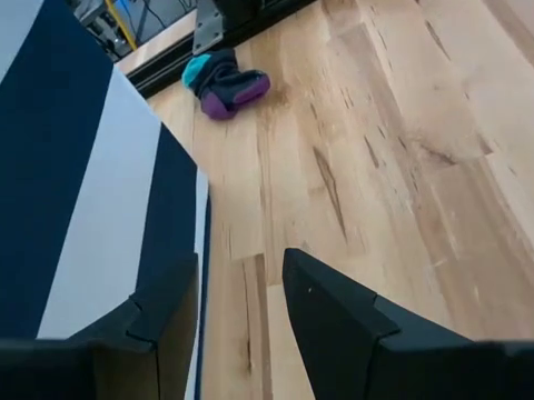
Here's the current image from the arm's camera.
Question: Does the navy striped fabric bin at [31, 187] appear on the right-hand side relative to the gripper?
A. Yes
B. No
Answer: B

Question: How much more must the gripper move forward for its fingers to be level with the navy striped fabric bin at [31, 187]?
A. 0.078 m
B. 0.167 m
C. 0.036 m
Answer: A

